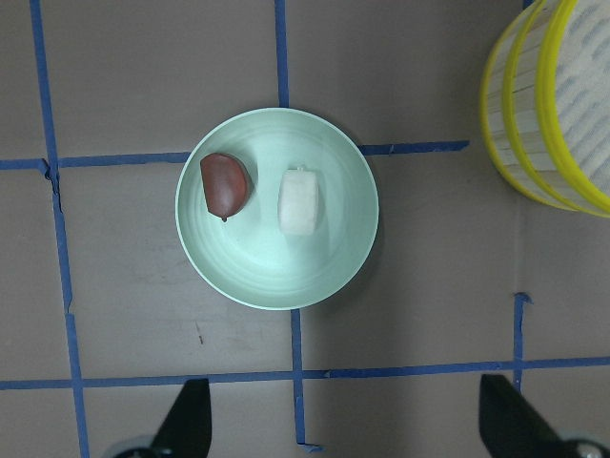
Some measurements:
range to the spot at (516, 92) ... 35.9 cm.
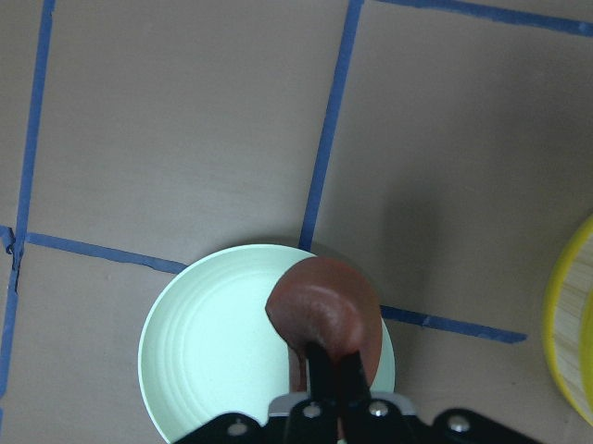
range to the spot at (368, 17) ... 33.4 cm.
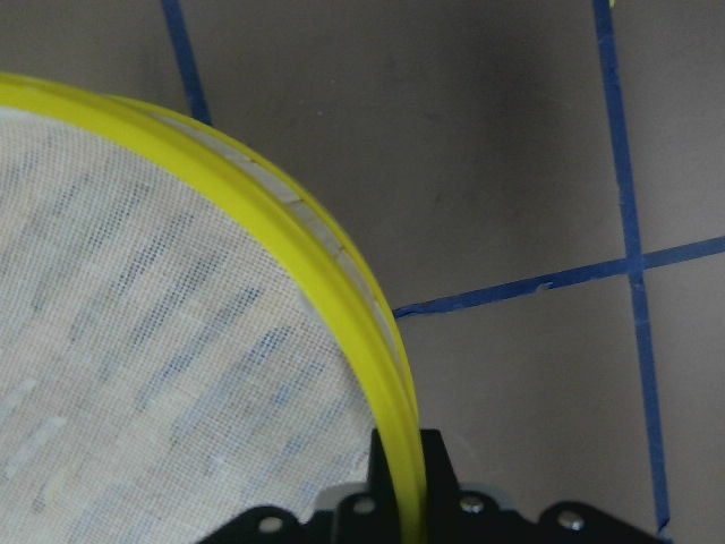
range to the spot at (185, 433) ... 15.7 cm.
